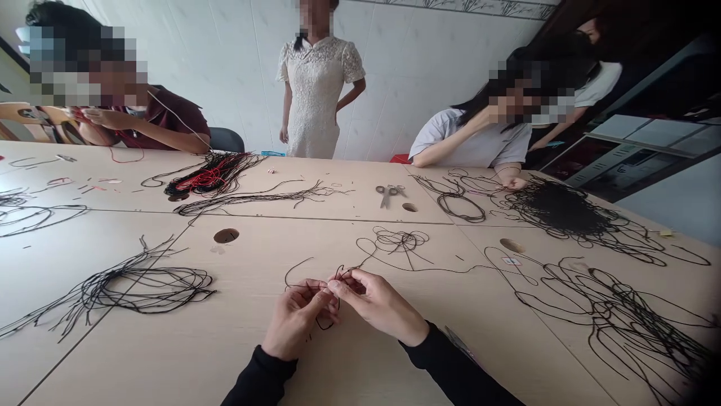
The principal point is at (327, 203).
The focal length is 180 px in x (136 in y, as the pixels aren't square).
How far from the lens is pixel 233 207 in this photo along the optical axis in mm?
510

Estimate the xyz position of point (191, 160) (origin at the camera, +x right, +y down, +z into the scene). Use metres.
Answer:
(-0.566, -0.239, 0.742)

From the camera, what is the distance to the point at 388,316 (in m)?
0.21

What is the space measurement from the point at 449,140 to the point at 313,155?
81.7cm

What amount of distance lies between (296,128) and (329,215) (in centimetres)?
91.5

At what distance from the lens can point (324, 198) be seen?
1.878 ft

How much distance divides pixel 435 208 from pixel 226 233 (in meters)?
0.61

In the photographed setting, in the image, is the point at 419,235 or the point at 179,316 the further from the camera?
the point at 419,235

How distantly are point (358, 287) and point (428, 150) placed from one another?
0.79m

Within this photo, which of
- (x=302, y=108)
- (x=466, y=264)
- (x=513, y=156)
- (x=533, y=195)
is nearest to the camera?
(x=466, y=264)

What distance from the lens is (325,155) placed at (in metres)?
1.31

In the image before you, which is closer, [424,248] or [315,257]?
[315,257]

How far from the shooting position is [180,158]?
2.479ft

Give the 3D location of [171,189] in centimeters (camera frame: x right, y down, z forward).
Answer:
(-48.9, -6.0, 56.1)

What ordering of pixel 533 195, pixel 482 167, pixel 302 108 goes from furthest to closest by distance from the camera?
pixel 302 108
pixel 482 167
pixel 533 195

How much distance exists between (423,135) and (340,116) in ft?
4.00

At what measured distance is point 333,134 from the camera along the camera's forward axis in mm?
1177

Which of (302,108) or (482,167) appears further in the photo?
(302,108)

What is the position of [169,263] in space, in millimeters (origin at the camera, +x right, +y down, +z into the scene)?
(-312, 156, 353)

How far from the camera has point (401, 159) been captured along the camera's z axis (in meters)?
1.59

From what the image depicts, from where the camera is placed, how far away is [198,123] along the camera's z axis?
0.78 metres

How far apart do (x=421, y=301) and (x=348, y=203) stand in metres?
0.35

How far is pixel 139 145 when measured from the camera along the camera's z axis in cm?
77.1
